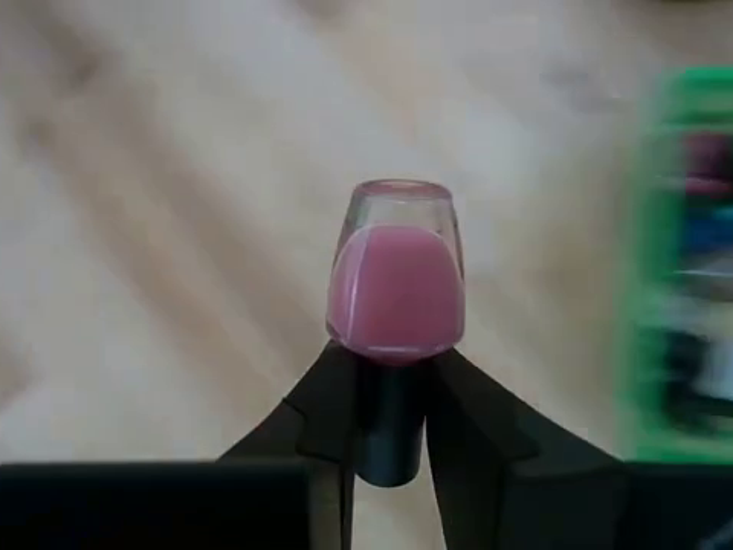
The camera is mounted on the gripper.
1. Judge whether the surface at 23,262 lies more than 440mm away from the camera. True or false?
false
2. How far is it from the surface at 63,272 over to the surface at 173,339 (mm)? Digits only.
88
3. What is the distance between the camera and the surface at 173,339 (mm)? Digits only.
291
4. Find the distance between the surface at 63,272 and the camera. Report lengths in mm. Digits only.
304
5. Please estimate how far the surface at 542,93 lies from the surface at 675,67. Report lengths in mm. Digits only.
60
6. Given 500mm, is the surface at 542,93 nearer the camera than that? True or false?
true
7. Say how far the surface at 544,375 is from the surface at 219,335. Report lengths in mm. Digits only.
179
